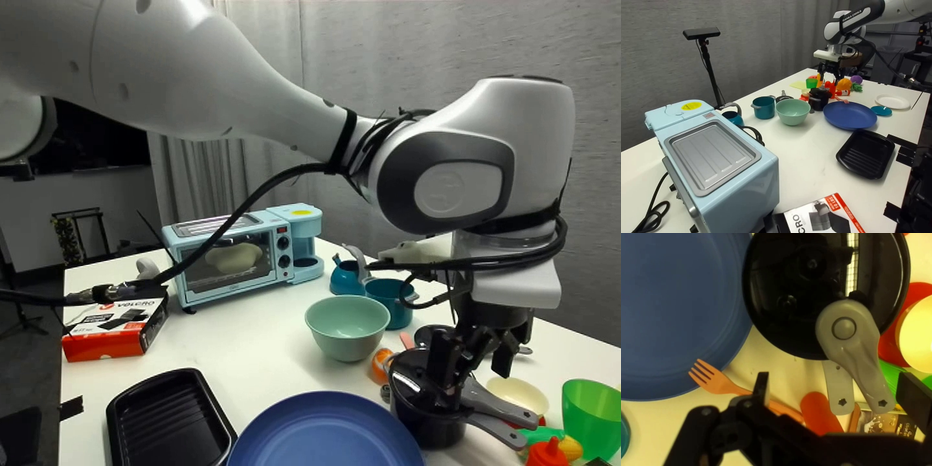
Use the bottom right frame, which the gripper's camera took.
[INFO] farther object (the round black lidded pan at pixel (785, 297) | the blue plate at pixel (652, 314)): The blue plate.
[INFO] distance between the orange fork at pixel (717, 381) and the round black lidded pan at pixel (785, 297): 120 mm.
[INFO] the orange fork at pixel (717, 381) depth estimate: 241 mm.
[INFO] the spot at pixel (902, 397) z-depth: 149 mm.
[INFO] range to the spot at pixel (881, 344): 255 mm.
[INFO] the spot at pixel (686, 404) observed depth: 288 mm.
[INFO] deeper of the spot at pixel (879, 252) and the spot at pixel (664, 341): The spot at pixel (664, 341).
